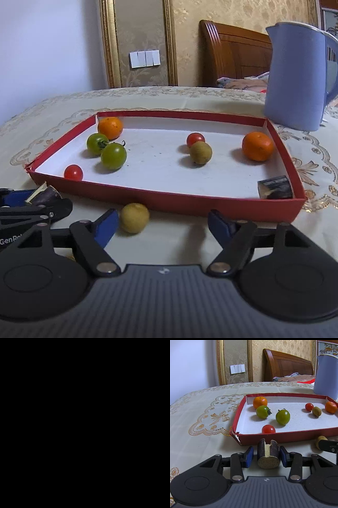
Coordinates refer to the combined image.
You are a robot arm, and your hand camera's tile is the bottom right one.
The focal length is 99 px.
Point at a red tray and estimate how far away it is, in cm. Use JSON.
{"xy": [294, 435], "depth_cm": 17.1}
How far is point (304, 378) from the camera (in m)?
1.337
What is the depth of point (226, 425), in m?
0.232
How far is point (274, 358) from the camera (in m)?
1.125
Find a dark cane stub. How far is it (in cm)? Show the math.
Pixel: (268, 454)
Opposite edges: (257, 454), (279, 453)
Size in the image = √((279 − 257)² + (454 − 453)²) = 22 px
Actual size ≈ 3.0 cm
Distance from the camera = focal length × actual size / size in the image = 99 × 3.0 / 22 = 13.5 cm
